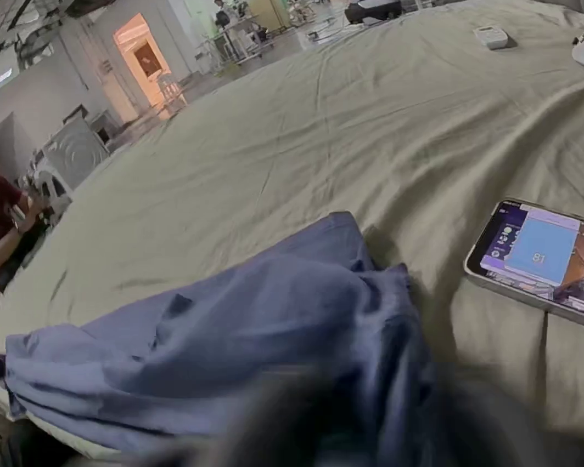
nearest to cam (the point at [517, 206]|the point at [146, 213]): The point at [517, 206].
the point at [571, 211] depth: 0.150 metres.
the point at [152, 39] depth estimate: 6.031 metres.
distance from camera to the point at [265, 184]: 0.366 metres.
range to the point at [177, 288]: 0.305 metres.
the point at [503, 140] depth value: 0.225 metres.
